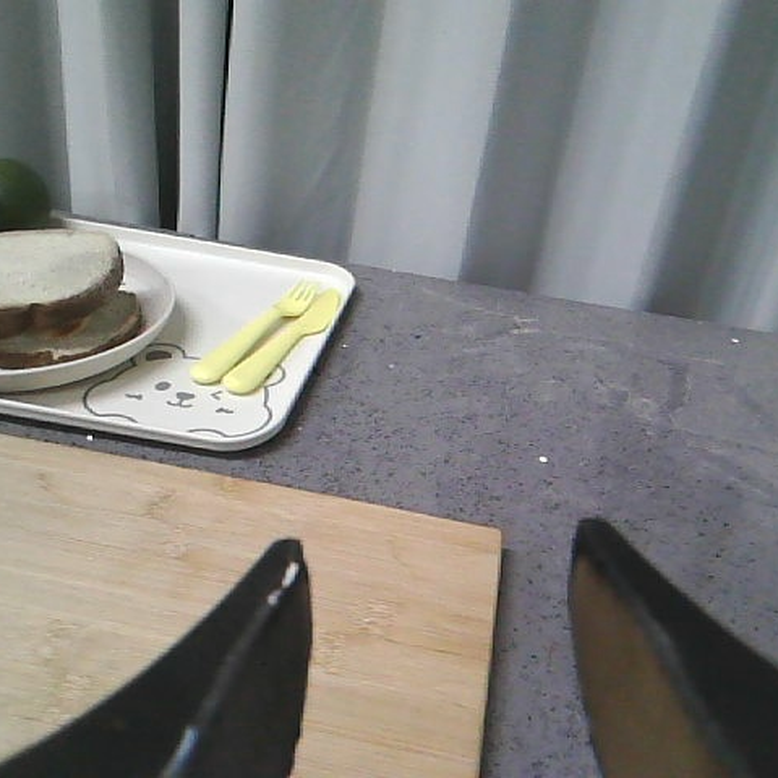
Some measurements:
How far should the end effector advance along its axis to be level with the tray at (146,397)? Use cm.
36.1 cm
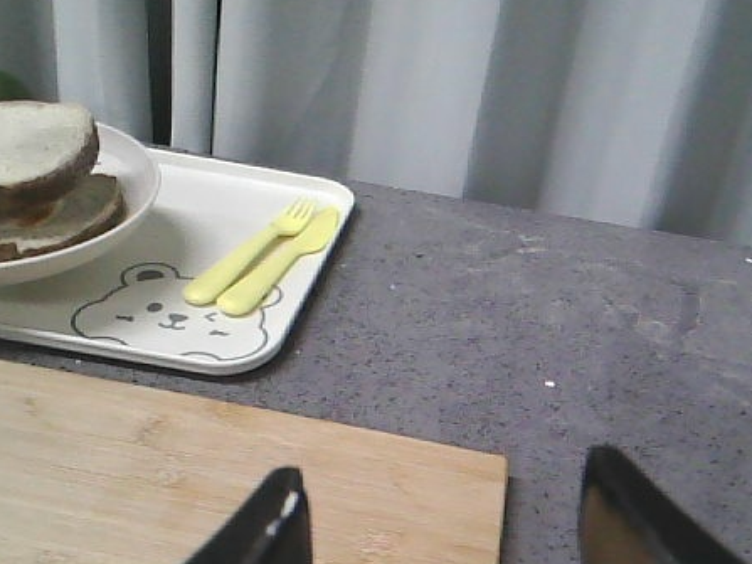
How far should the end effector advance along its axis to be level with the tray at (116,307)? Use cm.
37.1 cm
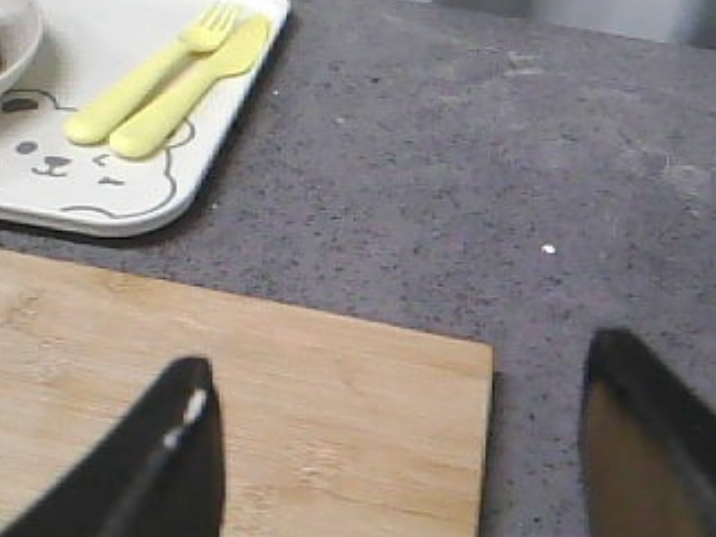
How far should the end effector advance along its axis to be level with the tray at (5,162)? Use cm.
36.5 cm
